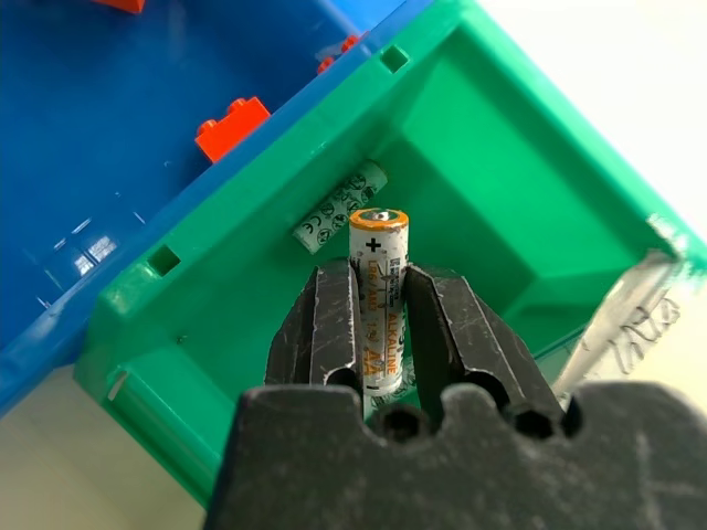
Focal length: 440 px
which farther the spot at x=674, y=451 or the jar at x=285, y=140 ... jar not visible
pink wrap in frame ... no
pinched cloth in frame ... no
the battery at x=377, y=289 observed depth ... 11 centimetres
